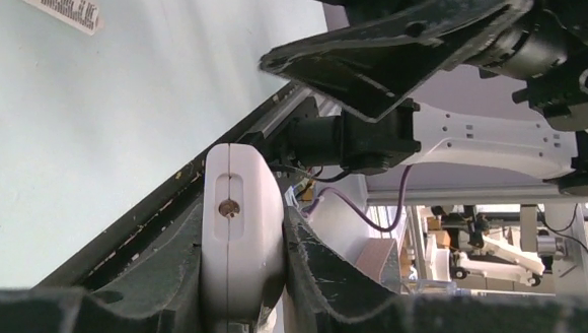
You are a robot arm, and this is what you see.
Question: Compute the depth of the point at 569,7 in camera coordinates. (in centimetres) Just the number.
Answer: 26.0

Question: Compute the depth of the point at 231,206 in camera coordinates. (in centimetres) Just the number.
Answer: 10.6

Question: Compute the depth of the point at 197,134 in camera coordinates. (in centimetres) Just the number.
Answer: 39.3

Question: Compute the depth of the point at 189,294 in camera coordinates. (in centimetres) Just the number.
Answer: 8.1

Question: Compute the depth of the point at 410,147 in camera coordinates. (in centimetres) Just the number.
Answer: 48.6

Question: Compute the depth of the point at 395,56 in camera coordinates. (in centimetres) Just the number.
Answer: 23.9

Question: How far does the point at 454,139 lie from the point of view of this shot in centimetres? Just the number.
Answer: 50.3

